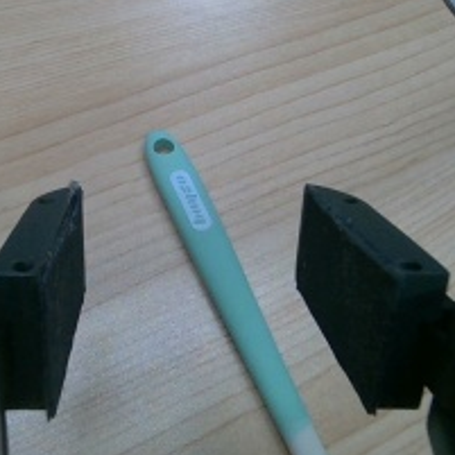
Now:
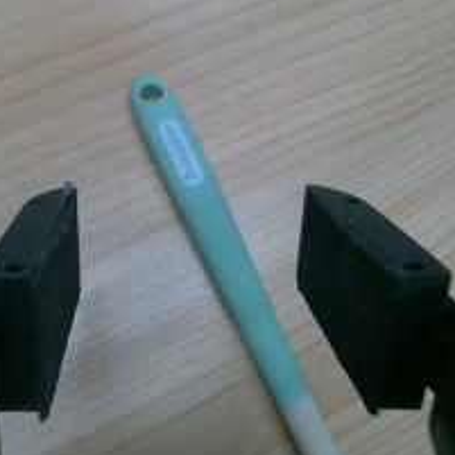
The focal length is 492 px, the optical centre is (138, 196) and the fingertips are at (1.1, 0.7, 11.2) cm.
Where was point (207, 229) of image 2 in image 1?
[214, 269]
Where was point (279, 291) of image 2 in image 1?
[282, 327]
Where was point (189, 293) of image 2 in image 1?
[198, 328]
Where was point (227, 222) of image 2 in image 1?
[233, 263]
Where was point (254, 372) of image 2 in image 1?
[259, 403]
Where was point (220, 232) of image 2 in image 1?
[227, 271]
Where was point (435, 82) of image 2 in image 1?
[418, 142]
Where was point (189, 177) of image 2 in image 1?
[198, 222]
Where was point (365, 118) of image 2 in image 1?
[356, 173]
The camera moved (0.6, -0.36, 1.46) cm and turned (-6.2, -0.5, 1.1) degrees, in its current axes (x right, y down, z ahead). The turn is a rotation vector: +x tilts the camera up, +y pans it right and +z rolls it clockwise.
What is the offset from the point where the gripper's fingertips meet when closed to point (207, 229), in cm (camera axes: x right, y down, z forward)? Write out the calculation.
In image 1: (214, 269)
Lens distortion: small
Corrected for the turn = (214, 269) rotated by (6.2, 0.5, -1.1) degrees = (218, 214)
Parallax in y = 214 - 229 = -15 px
Pixels from centre = 214 - 196 = 18 px
Depth = (focal length * move down - pixels from centre * move ahead) / parallax = (492 * (-0.36) - 18 * 1.46) / (-15) = (-177.12 - 26.28) / (-15) = -203.4 / (-15) = 13.6 cm
Right of the camera = (x - centre x) * depth / focal length = (207 - 138) * 13.6 / 492 = 1.9 cm
Down from the camera = (y - centre y) * depth / focal length = (229 - 196) * 13.6 / 492 = 0.9 cm
From the fingertips = (right, down, depth) - fingertips = (1.9, 0.9, 13.6) - (1.1, 0.7, 11.2) = (0.8, 0.2, 2.4) cm
Would closing now pinch that exact spot? no
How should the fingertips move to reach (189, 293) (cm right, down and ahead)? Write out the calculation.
In image 1: (198, 328)
Lens distortion: small
Corrected for the turn = (198, 328) rotated by (6.2, 0.5, -1.1) degrees = (203, 271)
Parallax in y = 271 - 293 = -22 px
Pixels from centre = 271 - 196 = 75 px
Depth = (focal length * move down - pixels from centre * move ahead) / parallax = (492 * (-0.36) - 75 * 1.46) / (-22) = (-177.12 - 109.5) / (-22) = -286.62 / (-22) = 13.0 cm
Right of the camera = (x - centre x) * depth / focal length = (189 - 138) * 13.0 / 492 = 1.3 cm
Down from the camera = (y - centre y) * depth / focal length = (293 - 196) * 13.0 / 492 = 2.6 cm
From the fingertips = (right, down, depth) - fingertips = (1.3, 2.6, 13.0) - (1.1, 0.7, 11.2) = (0.2, 1.9, 1.8) cm
Would closing now pinch that exact spot? no
